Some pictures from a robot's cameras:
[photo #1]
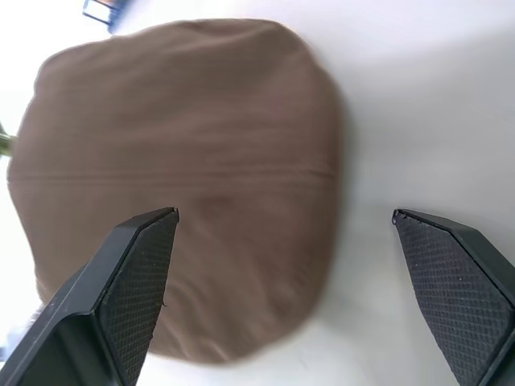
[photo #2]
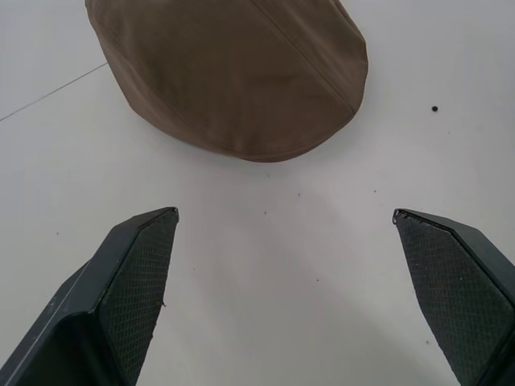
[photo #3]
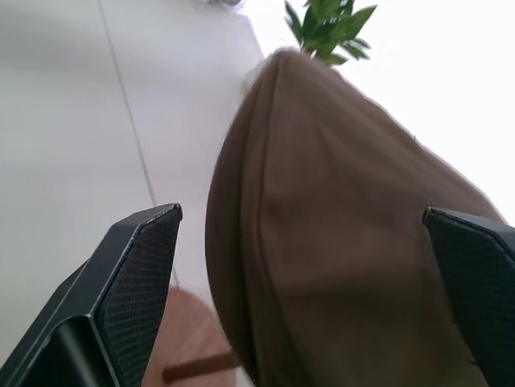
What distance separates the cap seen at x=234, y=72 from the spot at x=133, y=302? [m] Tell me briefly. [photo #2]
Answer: It comes to 0.20 meters.
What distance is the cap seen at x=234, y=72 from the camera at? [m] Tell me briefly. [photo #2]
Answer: 0.23 meters, roughly.
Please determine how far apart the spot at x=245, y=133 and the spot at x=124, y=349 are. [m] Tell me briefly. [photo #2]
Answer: Somewhere around 0.20 meters.
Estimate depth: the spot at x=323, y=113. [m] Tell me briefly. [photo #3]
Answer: The depth is 0.13 meters.
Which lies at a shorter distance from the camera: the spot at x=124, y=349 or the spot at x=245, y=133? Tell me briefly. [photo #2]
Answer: The spot at x=124, y=349 is closer to the camera.
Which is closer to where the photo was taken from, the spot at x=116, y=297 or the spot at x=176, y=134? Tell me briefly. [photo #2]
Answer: It's the spot at x=116, y=297.
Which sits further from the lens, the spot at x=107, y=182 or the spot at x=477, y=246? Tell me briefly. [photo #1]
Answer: The more distant is the spot at x=107, y=182.
